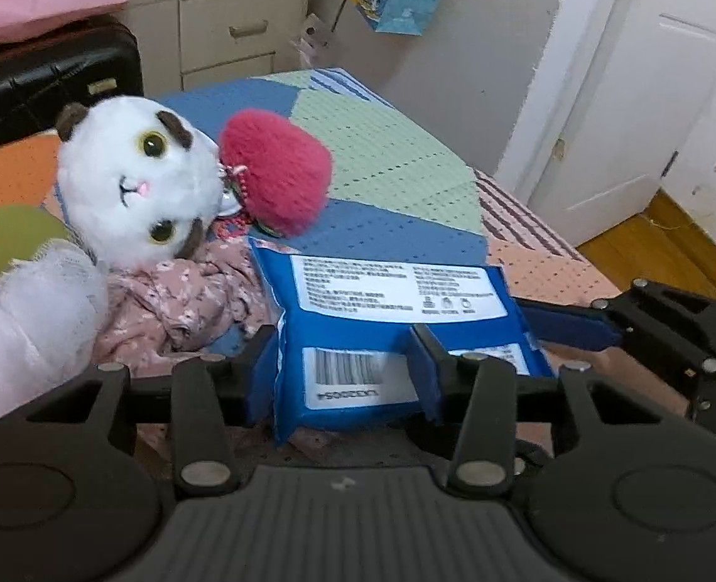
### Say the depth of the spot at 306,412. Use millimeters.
Close to 146 millimeters.

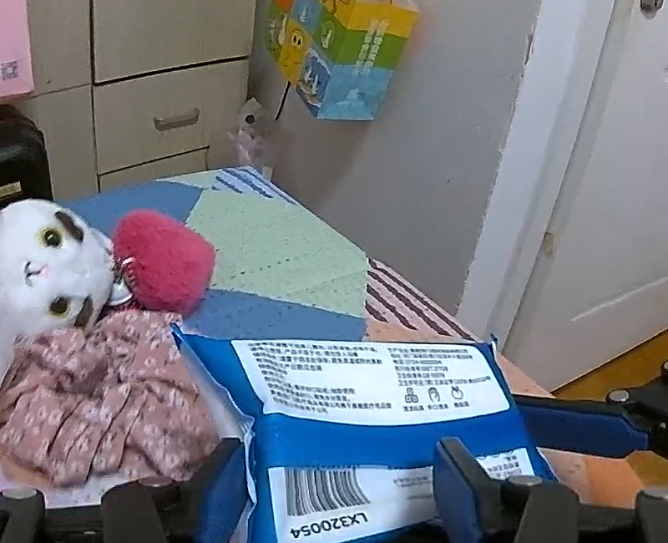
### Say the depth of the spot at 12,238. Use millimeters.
Close to 267 millimeters.

